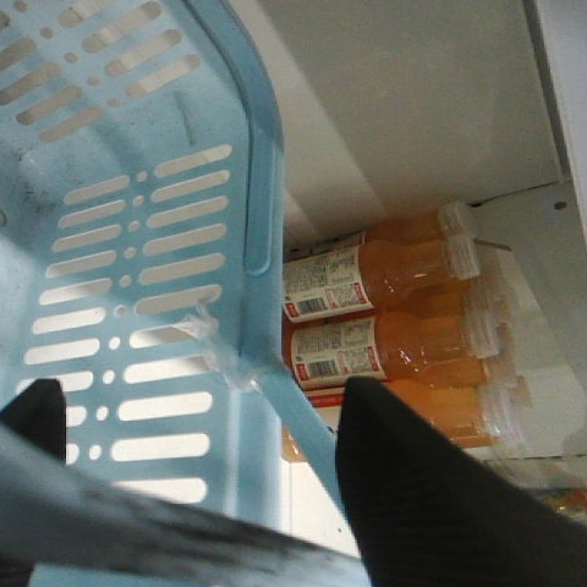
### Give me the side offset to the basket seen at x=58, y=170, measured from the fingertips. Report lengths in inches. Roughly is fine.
left 3 in

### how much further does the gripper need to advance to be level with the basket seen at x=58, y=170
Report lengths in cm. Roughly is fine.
roughly 26 cm

